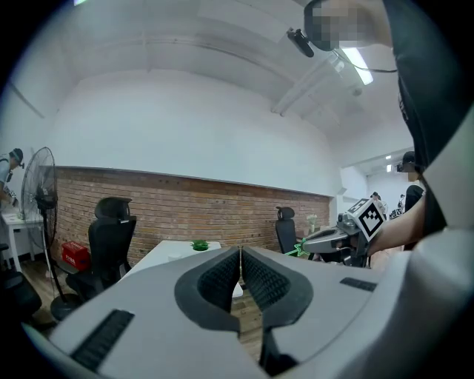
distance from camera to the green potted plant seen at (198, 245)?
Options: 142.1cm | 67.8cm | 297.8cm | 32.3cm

67.8cm

